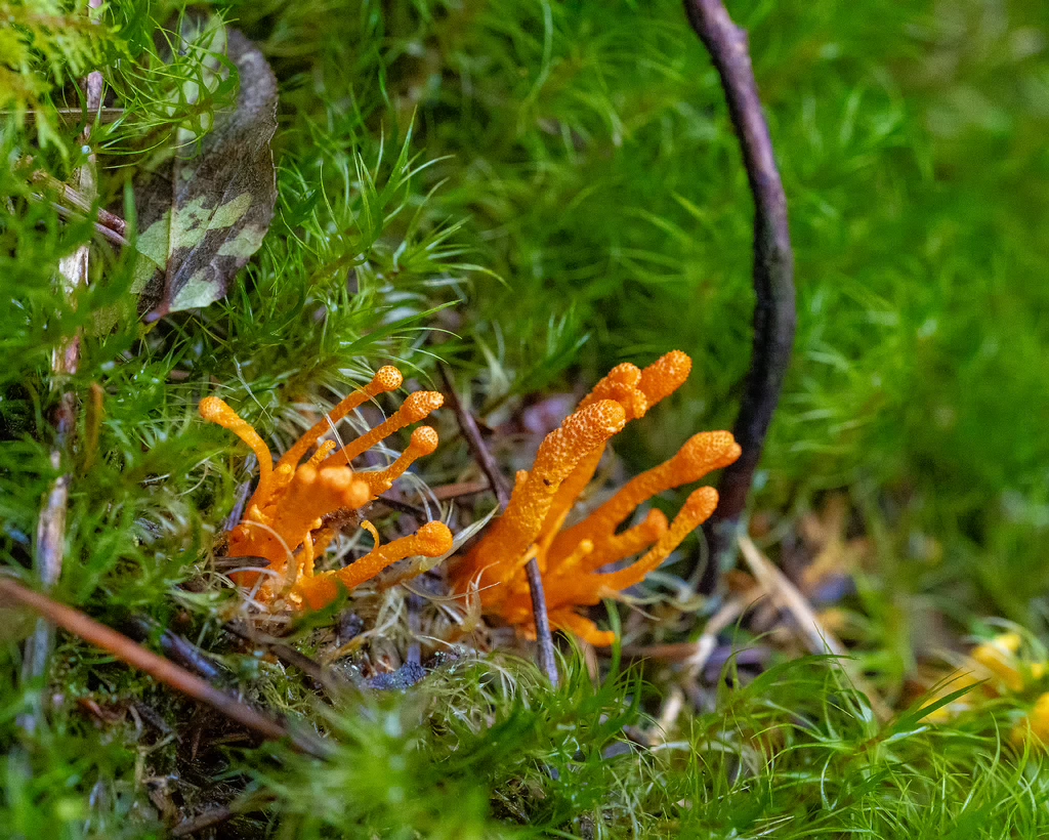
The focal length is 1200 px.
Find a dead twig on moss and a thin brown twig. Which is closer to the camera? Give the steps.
Dead twig on moss: pixel (66, 425), depth ≈ 10.0 cm
Thin brown twig: pixel (503, 500), depth ≈ 12.1 cm
Comparison: 10.0 < 12.1
Closer to the camera: dead twig on moss
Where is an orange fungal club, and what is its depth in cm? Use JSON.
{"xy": [603, 525], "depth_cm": 12.0}
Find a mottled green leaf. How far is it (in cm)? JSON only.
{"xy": [210, 192], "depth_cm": 11.5}
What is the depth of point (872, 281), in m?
0.156
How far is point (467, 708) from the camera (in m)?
0.108
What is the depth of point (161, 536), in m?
0.103
